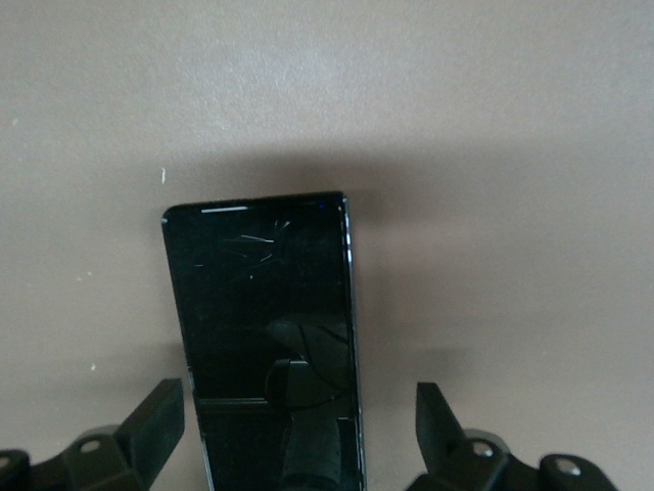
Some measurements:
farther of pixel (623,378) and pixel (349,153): pixel (623,378)
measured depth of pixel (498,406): 18 cm
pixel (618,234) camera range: 16 cm
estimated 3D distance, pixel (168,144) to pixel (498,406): 18 cm
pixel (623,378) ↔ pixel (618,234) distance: 7 cm
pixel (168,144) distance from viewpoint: 15 cm
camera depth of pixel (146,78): 14 cm
